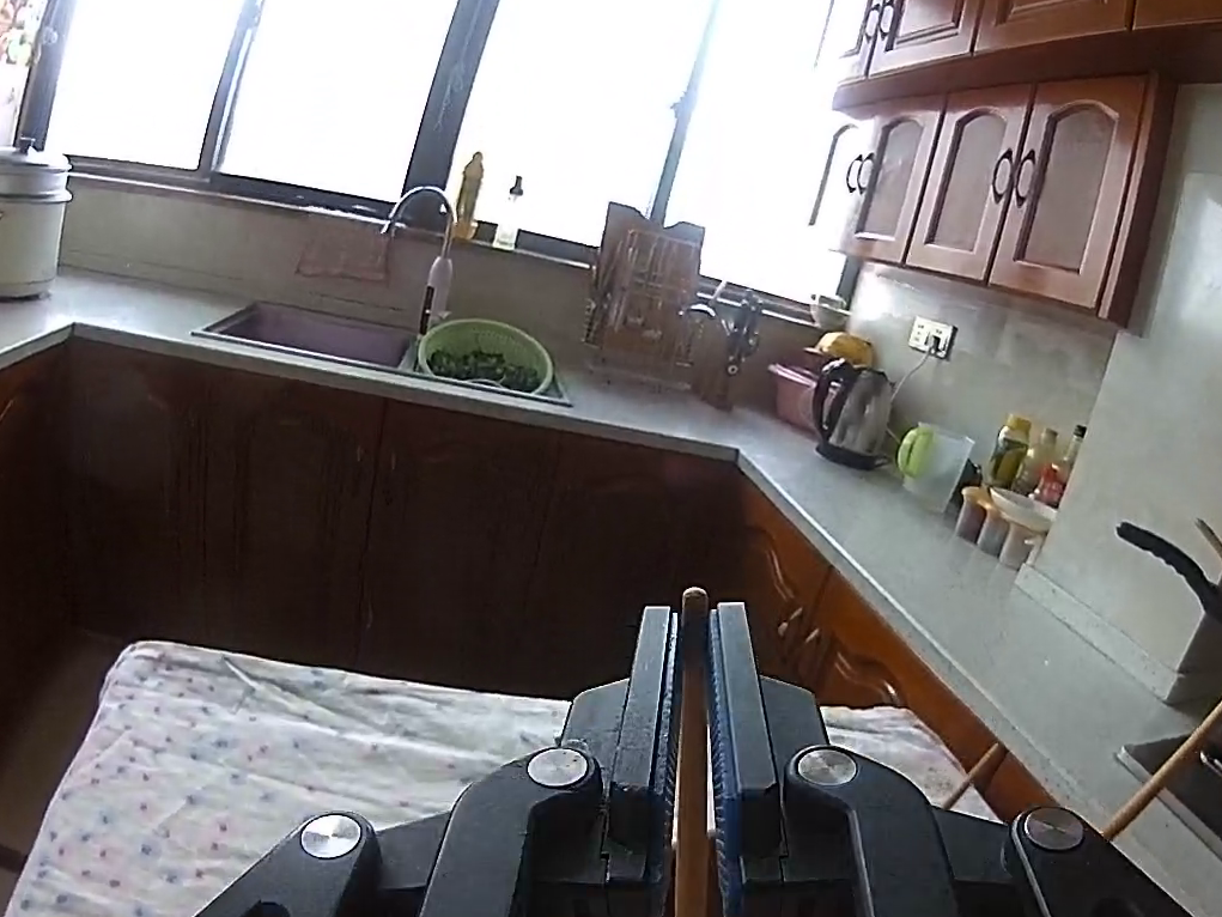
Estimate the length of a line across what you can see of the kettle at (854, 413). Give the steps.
Actual size: about 17.7 cm
Edges: (813, 408), (888, 418)
Size in pixels = sqrt((888 - 813)^2 + (418 - 408)^2) = 76 px
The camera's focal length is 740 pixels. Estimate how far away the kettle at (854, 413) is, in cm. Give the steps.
Distance = focal length * actual size / size in pixels = 740 * 17.7 / 76 = 172.3 cm
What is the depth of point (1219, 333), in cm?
83.1
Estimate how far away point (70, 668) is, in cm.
110.7
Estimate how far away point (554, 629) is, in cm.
155.2
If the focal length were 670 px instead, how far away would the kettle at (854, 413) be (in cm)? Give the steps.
Distance = focal length * actual size / size in pixels = 670 * 17.7 / 76 = 156.0 cm
